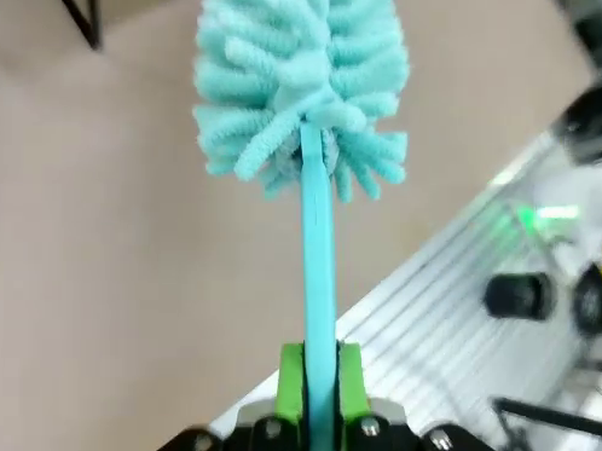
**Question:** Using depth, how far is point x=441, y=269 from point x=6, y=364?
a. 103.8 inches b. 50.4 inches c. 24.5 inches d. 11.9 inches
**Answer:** c.

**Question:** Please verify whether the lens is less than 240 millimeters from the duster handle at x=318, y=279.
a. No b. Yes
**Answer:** b.

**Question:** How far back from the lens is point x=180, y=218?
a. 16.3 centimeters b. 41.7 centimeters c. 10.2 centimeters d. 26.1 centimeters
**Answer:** b.

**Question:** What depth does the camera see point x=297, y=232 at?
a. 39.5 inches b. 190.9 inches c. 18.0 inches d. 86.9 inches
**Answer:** c.

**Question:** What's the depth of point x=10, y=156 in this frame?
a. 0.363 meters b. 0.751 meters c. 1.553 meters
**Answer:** a.

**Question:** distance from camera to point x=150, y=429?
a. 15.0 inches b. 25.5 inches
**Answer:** a.

